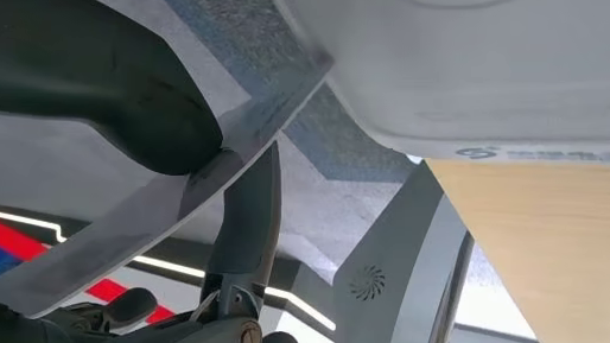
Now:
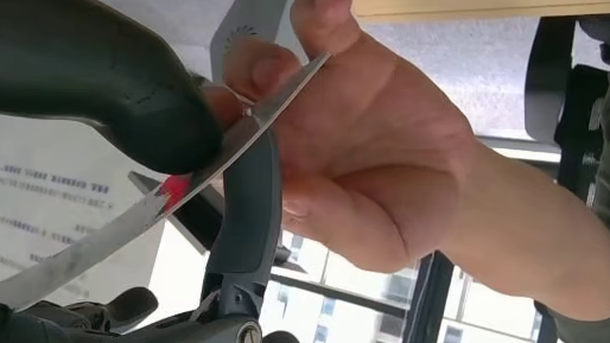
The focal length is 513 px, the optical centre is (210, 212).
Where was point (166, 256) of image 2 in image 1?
out of view
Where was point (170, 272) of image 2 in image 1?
out of view
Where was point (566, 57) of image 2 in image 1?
out of view
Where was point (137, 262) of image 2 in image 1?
out of view
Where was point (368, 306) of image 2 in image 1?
out of view
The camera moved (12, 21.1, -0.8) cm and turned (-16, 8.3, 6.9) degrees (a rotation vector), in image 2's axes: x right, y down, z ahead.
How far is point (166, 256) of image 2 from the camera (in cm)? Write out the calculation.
In image 1: out of view, so can't triangulate
Estimated depth ≈ 321.9 cm
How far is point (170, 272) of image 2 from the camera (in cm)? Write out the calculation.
In image 1: out of view, so can't triangulate
Estimated depth ≈ 327.8 cm
